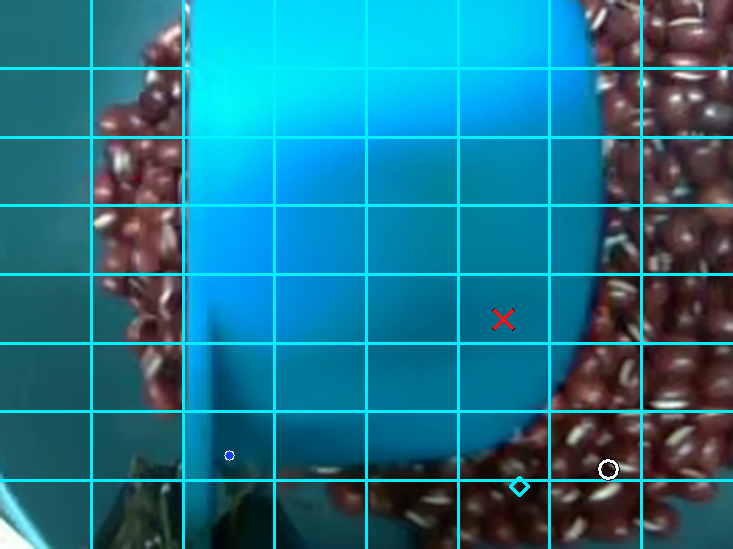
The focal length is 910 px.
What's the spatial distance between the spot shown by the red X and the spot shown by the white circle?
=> ~7.2 cm.
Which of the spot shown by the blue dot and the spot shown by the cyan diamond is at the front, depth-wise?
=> The spot shown by the blue dot.
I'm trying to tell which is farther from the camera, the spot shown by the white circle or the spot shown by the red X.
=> The spot shown by the white circle.
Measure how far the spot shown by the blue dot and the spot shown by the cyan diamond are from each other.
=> ~7.7 cm.
